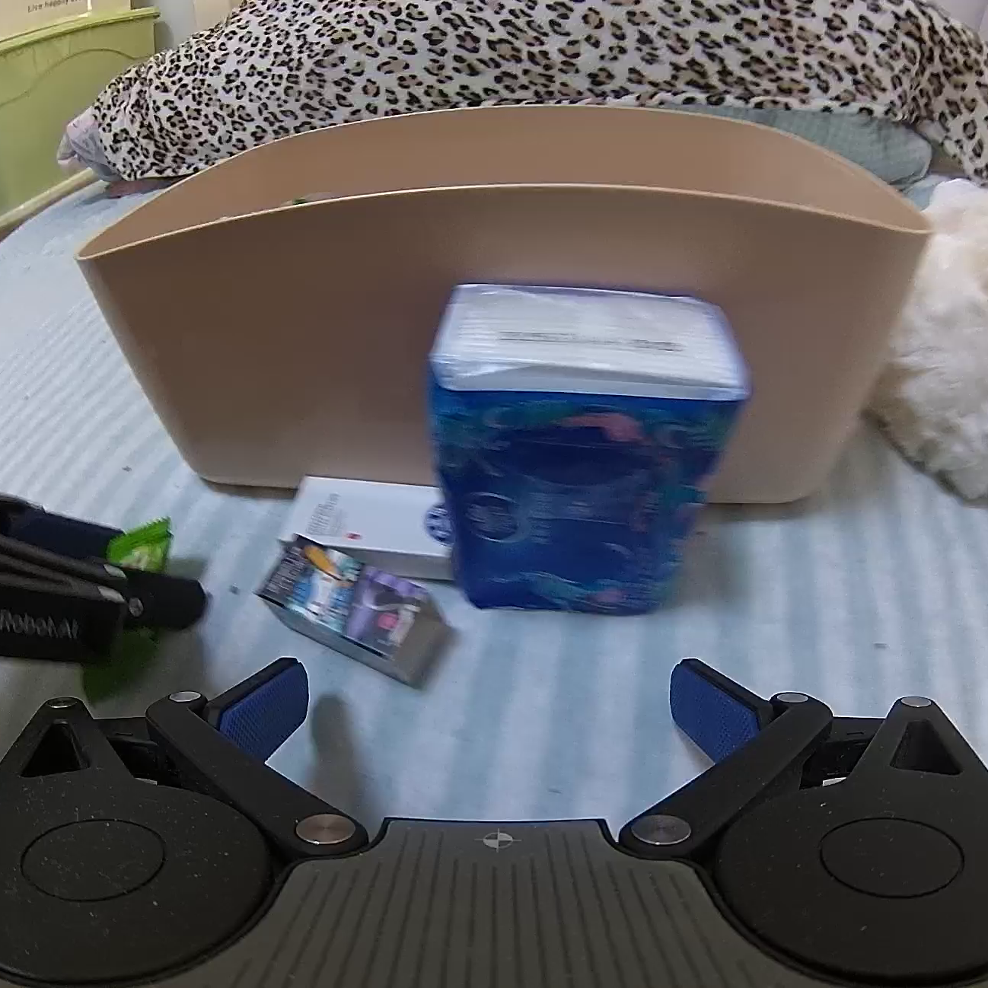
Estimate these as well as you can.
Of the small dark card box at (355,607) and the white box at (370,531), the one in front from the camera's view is the small dark card box.
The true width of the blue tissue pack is 6.8 centimeters.
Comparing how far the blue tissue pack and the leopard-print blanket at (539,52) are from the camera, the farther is the leopard-print blanket.
